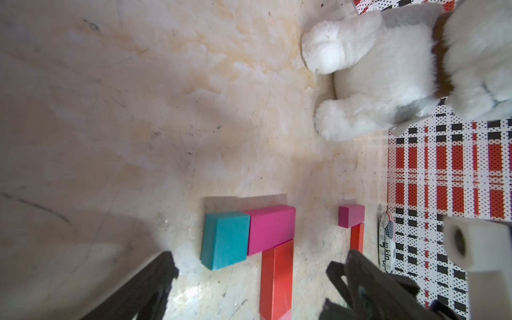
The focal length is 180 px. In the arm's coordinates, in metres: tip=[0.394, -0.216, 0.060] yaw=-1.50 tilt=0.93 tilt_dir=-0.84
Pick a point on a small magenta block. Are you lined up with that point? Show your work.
Small magenta block: at (351, 216)
Going straight down, the gripper lands at: (224, 243)
Error right in the picture ≈ 0.244 m
Error up in the picture ≈ -0.028 m, after correcting for the viewing angle (in raw pixels, the point is above the landing spot)
Picture right, in the arm's axes = (cos(yaw), sin(yaw)) = (cos(-1.50), sin(-1.50)) = (0.071, -0.997)
Picture up, in the arm's axes = (-sin(yaw), cos(yaw)) = (0.997, 0.071)
Move = error right × picture right + error up × picture up = 0.244 × (0.071, -0.997) + (-0.028) × (0.997, 0.071) = (-0.011, -0.245) m
New position = tip + move = (0.394, -0.216) + (-0.011, -0.245) = (0.383, -0.461) m
Length of the move = √((-0.011)² + (-0.245)²) = 0.245 m
Lined up (within 0.02 m)? 0.245 ≥ 0.02, so no
